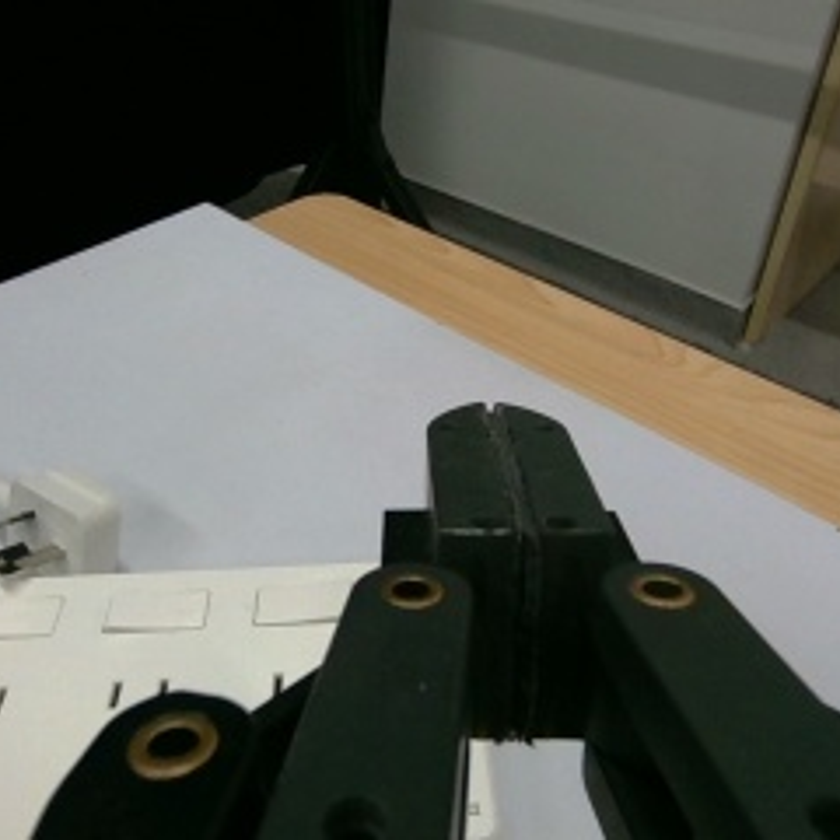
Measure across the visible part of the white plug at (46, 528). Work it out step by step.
Physical size: about 3.2 cm
Edge pixels: (45, 474), (48, 572)
Size in pixels = sqrt((48 - 45)^2 + (572 - 474)^2) = 98 px
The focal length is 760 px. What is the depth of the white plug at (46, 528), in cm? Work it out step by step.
Distance = focal length * physical size / size in pixels = 760 * 3.2 / 98 = 24.8 cm
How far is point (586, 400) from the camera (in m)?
0.336
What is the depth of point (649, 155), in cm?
133.0
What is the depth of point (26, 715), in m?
0.200
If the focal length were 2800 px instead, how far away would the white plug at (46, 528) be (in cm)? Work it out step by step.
Distance = focal length * physical size / size in pixels = 2800 * 3.2 / 98 = 91.4 cm
